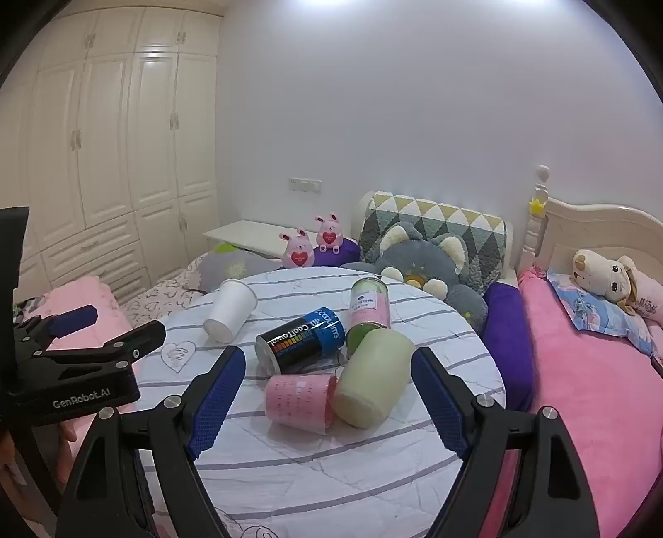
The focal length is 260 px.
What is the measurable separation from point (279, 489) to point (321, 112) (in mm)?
1551

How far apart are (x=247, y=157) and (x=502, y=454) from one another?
1.944m

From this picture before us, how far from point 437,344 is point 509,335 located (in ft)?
1.336

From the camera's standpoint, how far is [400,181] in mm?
1168

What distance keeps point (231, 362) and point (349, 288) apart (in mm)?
433

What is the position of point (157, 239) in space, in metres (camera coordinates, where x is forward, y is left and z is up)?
(1.584, 1.270, 0.328)

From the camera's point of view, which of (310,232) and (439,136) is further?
(310,232)

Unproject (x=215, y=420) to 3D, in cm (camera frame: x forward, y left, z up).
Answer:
(7.8, 4.1, -5.0)

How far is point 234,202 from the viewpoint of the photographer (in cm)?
187.9

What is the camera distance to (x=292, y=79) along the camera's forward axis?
1.190m

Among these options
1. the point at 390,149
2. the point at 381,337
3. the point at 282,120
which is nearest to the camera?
the point at 381,337

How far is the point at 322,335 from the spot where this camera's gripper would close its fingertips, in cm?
19.7

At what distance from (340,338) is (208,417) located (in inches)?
10.85

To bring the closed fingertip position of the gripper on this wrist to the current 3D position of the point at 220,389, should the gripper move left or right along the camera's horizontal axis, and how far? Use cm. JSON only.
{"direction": "left", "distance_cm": 4.2}

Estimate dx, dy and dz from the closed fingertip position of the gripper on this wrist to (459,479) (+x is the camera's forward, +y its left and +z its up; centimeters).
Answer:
(-8.4, -3.3, -1.5)

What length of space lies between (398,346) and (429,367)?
188 millimetres

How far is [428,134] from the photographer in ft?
3.235

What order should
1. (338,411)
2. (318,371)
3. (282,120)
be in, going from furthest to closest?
1. (282,120)
2. (318,371)
3. (338,411)

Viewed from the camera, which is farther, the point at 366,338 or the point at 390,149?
the point at 390,149

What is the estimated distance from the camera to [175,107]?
1288 millimetres

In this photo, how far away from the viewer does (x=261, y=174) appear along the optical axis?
1.620m

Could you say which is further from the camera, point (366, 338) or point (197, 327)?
point (197, 327)

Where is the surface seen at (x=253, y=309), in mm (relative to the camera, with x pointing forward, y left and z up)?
(414, 124, -44)

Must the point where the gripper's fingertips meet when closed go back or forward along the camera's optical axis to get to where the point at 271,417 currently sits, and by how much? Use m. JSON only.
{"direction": "forward", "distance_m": 0.110}

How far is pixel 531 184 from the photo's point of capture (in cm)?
80.5

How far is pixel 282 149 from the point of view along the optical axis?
144.6 cm

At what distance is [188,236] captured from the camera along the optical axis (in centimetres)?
182.2
